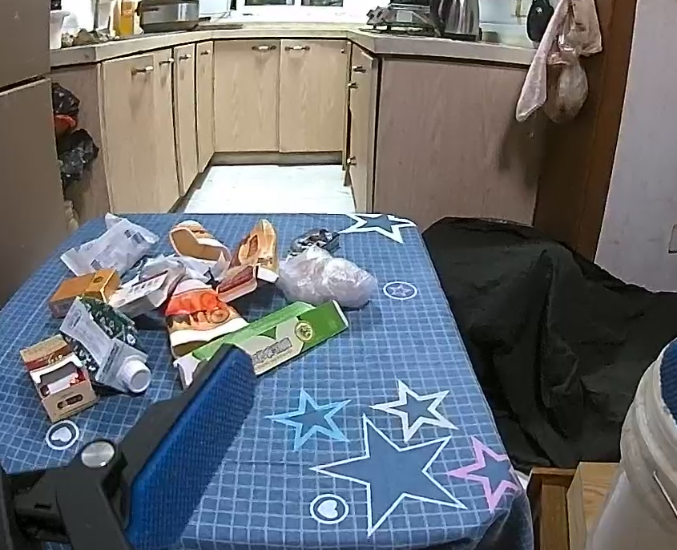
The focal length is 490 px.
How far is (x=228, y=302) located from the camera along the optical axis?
0.578m

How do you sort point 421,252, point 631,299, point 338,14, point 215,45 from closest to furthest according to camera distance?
point 421,252
point 631,299
point 215,45
point 338,14

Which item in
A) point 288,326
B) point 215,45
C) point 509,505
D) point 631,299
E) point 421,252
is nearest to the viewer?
point 509,505

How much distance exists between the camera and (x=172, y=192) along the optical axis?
2066mm

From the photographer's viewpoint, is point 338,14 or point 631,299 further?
point 338,14

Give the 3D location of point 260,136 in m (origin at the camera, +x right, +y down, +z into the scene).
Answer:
(-0.480, -0.792, 2.800)

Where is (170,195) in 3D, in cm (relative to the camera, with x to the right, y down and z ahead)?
(-74.2, -31.8, 202.6)

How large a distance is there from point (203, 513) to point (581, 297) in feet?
3.102

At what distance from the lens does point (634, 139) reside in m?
1.027

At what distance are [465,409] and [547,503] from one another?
1.086ft

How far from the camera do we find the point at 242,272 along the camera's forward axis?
1.783 ft

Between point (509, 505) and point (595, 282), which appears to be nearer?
point (509, 505)

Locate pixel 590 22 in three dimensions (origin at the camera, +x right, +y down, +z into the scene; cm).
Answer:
(58.3, -60.5, 94.6)

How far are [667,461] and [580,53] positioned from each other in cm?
102.2

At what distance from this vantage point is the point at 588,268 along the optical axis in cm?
114.7

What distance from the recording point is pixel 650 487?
0.300 meters

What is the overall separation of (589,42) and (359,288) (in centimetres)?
89.2

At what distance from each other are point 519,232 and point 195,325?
987 mm

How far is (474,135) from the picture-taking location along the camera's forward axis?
1304 mm

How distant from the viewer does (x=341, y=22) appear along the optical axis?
9.178ft

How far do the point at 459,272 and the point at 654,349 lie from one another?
1.661 ft

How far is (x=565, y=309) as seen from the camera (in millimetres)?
991

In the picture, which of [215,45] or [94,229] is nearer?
[94,229]
